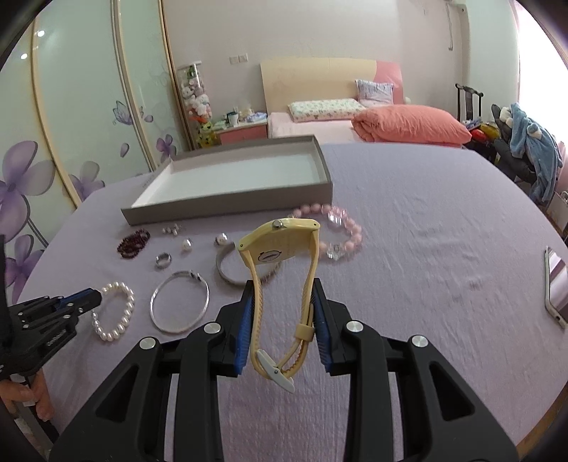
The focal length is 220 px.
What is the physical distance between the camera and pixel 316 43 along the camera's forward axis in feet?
5.021

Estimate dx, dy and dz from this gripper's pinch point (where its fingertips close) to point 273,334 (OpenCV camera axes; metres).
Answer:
(-0.009, 0.046, 0.030)

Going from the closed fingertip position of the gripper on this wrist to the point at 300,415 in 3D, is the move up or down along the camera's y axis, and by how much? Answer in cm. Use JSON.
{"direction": "down", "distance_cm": 8.8}

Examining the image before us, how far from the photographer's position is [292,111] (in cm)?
169.1

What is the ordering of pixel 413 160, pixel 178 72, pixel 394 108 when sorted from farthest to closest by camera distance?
pixel 178 72
pixel 394 108
pixel 413 160

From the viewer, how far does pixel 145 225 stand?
11.60 inches

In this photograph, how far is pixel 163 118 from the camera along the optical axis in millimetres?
1516

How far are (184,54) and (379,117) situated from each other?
1.945 metres

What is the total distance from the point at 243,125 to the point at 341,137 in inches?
36.19

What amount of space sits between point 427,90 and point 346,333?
292.7 centimetres

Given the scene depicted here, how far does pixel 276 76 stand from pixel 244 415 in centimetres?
225.6

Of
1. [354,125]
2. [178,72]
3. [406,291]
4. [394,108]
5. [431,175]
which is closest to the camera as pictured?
[406,291]

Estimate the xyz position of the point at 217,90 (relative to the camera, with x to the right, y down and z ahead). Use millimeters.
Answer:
(-661, -1396, 1792)

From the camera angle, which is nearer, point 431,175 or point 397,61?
point 431,175

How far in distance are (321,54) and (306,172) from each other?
209.0cm

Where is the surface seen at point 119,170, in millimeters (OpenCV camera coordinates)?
(-1009, -371, 1033)

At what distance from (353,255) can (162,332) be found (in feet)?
0.658

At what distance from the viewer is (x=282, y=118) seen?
176.8 cm

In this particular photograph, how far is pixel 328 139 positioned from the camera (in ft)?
4.266

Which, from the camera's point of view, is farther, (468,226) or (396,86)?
(396,86)

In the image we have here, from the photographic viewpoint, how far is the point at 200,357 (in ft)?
0.194

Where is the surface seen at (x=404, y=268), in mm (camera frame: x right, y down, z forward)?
(118, 36, 189)

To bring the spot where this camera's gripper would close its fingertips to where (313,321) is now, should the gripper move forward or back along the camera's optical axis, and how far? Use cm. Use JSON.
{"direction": "back", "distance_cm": 3.1}

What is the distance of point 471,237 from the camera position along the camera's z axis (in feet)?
0.656

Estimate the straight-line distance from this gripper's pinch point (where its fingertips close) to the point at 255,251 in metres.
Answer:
0.032

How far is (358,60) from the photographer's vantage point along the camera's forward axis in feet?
5.230

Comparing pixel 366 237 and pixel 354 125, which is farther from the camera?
pixel 354 125
